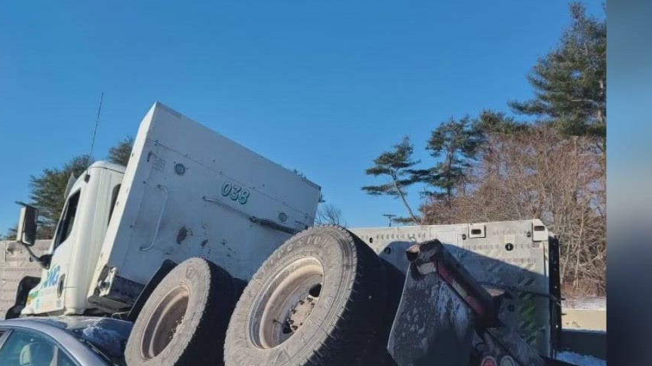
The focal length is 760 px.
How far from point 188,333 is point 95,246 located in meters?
4.28

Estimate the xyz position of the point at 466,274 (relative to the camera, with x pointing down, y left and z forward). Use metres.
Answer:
(0.48, -0.72, 3.90)

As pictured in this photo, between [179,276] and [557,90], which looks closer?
[179,276]

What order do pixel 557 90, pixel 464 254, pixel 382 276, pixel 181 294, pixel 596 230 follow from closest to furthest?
pixel 382 276 < pixel 181 294 < pixel 464 254 < pixel 596 230 < pixel 557 90

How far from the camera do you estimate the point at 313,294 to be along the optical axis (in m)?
4.52

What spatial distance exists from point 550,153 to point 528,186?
1.54 metres

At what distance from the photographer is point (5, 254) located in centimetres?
1349

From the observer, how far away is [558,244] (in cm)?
748

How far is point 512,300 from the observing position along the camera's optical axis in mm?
6877

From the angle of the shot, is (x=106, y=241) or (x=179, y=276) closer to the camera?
(x=179, y=276)

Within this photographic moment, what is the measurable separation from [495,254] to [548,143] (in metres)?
21.6

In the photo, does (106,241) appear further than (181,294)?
Yes

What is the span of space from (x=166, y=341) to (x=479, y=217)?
90.4ft

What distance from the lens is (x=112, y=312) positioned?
328 inches

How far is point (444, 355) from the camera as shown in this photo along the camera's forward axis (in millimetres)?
3534

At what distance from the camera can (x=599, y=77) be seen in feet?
41.4

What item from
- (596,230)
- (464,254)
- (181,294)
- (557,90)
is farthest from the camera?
(557,90)

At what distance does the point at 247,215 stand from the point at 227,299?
3.76 meters

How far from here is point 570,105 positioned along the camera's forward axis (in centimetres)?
2096

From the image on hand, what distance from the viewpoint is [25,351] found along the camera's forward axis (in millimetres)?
5679

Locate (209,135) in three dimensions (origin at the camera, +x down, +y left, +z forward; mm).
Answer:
(-532, 1328, 8575)

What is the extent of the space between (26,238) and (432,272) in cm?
798

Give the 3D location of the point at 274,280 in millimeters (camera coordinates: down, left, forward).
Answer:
(602, 320, 4586)
